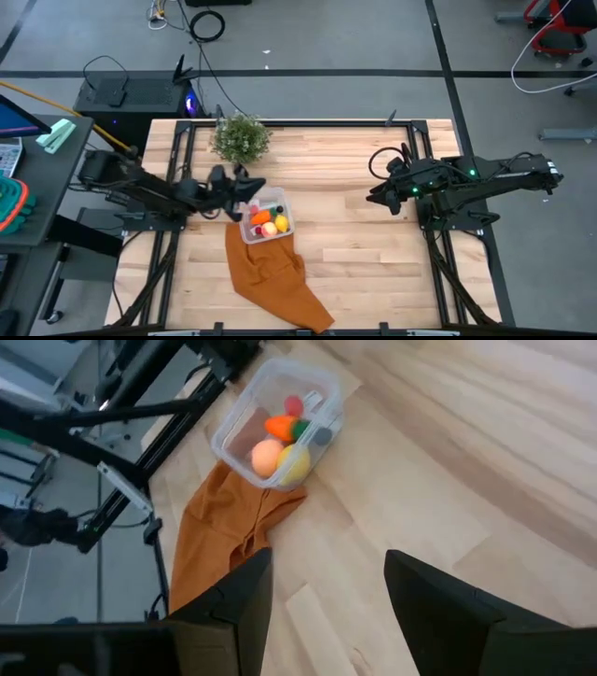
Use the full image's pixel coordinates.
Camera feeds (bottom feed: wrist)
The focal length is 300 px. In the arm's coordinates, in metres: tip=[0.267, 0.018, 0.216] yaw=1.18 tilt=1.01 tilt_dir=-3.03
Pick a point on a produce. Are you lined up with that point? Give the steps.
Produce: at (278, 425)
Spot straight below the gripper: (461, 625)
Error right in the picture ≈ -0.168 m
Error up in the picture ≈ 0.279 m
Picture right, in the arm's axes = (cos(yaw), sin(yaw)) = (cos(1.18), sin(1.18)) = (0.381, 0.925)
Picture up, in the arm's axes = (-sin(yaw), cos(yaw)) = (-0.925, 0.381)
Move = error right * picture right + error up * picture up = -0.168 * (0.381, 0.925) + 0.279 * (-0.925, 0.381) = (-0.322, -0.049) m
New position = tip + move = (0.267, 0.018) + (-0.322, -0.049) = (-0.055, -0.031) m
Length of the move = sqrt((-0.322)^2 + (-0.049)^2) = 0.326 m
Lined up (within 0.02 m)? 0.326 >= 0.02, so no
